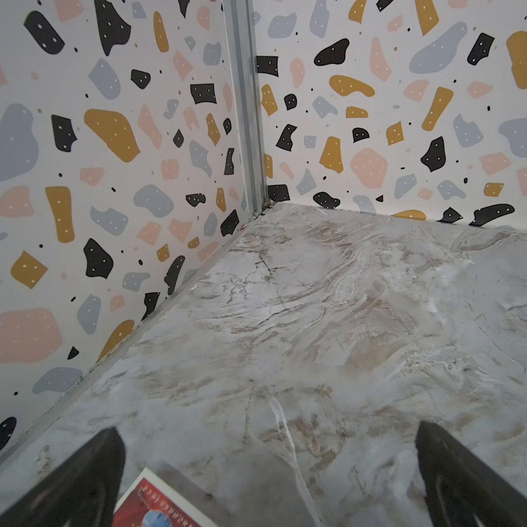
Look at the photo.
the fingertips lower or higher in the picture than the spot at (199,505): Higher.
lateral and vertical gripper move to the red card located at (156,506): 0.06 metres left and 0.10 metres down.
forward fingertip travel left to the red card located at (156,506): 0.04 metres.
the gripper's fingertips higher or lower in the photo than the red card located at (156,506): Higher.
